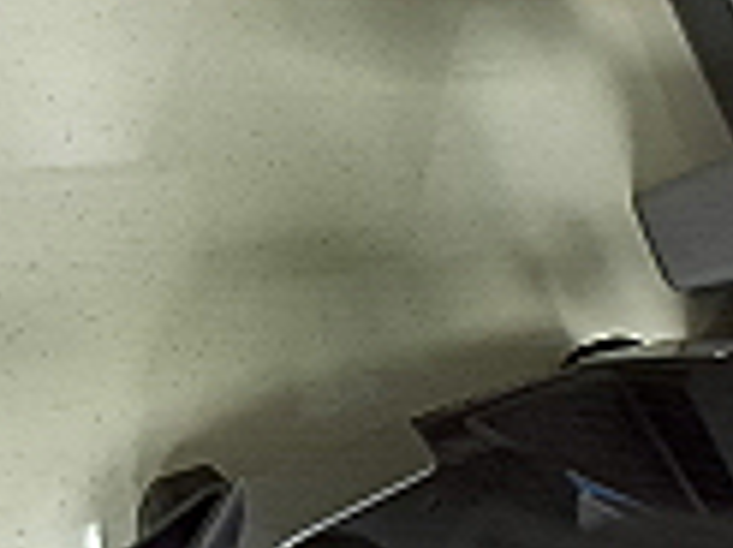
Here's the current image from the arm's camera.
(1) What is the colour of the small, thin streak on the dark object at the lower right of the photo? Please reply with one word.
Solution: Blue
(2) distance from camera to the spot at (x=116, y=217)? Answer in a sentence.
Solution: The camera sees the spot at (x=116, y=217) at a depth of 57.2 cm.
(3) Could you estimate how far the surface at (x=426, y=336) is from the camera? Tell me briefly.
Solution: The depth of the surface at (x=426, y=336) is 72.5 cm.
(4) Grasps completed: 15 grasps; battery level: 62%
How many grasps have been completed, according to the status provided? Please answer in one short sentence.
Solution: The status states that 15 grasps have been completed.
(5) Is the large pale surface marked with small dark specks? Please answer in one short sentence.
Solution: Yes, the pale surface is marked with small dark specks.
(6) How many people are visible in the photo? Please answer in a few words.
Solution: No people are visible.
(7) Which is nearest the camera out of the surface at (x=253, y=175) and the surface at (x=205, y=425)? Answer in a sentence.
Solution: Out of the surface at (x=253, y=175) and the surface at (x=205, y=425), closest to the camera is the surface at (x=205, y=425).
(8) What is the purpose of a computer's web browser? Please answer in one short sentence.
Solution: A web browser is used to retrieve and display web pages.
